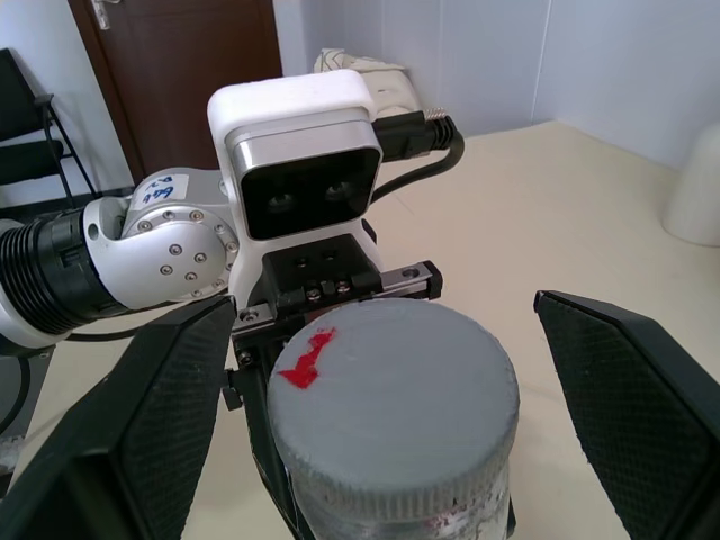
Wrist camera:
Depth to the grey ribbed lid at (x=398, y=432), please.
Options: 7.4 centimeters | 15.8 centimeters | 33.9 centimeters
7.4 centimeters
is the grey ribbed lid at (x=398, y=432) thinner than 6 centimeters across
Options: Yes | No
Yes
